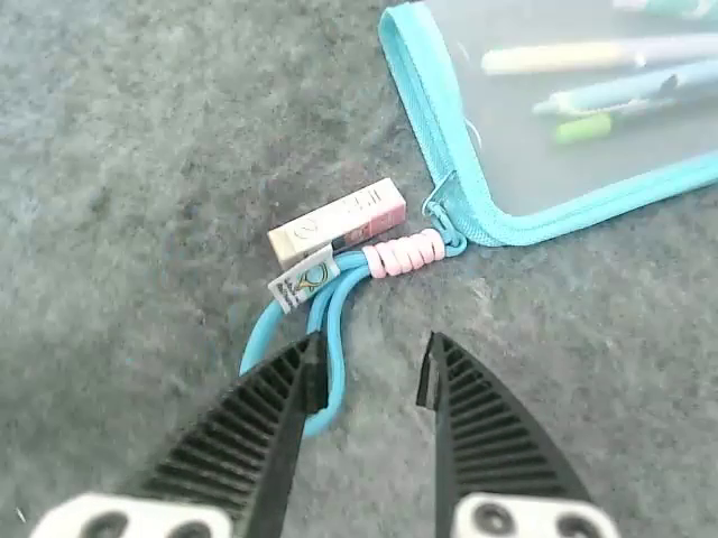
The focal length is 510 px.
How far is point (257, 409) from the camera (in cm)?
10.3
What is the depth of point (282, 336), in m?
0.22
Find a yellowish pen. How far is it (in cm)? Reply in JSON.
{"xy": [560, 56], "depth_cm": 25.3}
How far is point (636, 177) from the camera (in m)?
0.24
